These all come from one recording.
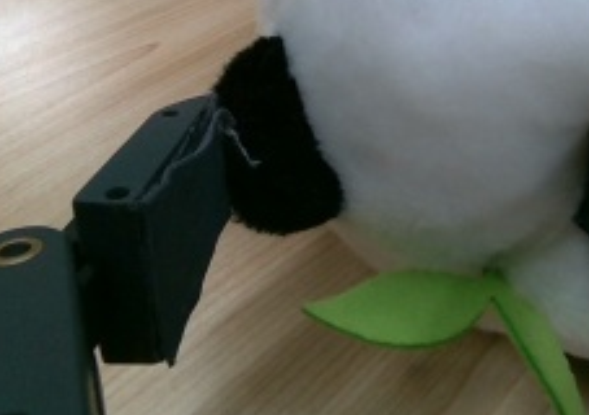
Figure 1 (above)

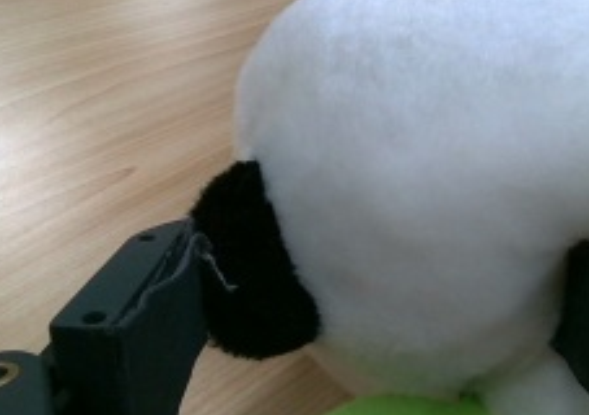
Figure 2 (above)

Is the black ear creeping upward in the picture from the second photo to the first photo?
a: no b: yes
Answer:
b
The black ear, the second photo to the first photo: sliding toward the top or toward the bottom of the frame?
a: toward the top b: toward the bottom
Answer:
a
